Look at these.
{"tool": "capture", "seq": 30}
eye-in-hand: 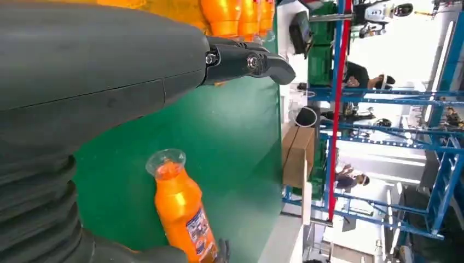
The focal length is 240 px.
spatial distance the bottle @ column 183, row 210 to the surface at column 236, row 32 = 32.2 centimetres
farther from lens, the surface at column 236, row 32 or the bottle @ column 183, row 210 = the surface at column 236, row 32
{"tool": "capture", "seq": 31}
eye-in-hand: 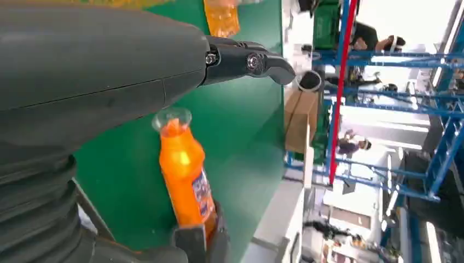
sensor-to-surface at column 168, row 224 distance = 43.4 centimetres
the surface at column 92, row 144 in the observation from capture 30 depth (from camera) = 28.9 centimetres
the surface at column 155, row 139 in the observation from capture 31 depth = 37.9 centimetres
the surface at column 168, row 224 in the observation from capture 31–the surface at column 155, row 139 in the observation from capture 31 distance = 16.9 centimetres
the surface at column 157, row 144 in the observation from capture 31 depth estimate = 38.5 centimetres
